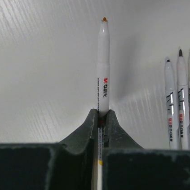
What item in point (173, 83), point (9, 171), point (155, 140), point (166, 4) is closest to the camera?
point (9, 171)

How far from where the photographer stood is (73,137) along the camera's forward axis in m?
0.089

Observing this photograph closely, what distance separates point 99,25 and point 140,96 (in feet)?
0.265

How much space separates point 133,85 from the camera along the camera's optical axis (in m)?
0.177

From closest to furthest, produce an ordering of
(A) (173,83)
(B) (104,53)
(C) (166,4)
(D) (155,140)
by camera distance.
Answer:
(B) (104,53) → (C) (166,4) → (A) (173,83) → (D) (155,140)

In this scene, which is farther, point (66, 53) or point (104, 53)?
point (66, 53)

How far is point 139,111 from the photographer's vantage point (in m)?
0.185

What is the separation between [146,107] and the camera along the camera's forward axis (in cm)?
18.4

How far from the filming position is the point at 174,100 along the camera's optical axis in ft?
0.580

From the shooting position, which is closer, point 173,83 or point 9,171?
point 9,171

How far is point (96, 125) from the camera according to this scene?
10.6cm

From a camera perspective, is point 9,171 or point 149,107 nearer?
point 9,171

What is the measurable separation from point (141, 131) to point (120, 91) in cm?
5.3

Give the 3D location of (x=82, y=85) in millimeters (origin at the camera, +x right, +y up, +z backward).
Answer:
(-13, 9, -178)

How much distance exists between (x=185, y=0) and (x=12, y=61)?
170 millimetres

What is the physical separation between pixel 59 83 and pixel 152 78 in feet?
0.304

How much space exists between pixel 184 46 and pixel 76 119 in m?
0.132

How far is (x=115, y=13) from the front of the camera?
0.513 ft

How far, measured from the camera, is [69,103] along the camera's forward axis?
0.605 feet

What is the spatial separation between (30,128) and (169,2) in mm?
185

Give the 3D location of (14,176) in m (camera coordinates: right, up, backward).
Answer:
(-0.014, -0.014, -0.032)

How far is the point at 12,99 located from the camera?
18.4 centimetres

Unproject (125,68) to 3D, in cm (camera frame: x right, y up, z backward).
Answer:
(3.0, 2.6, -17.2)
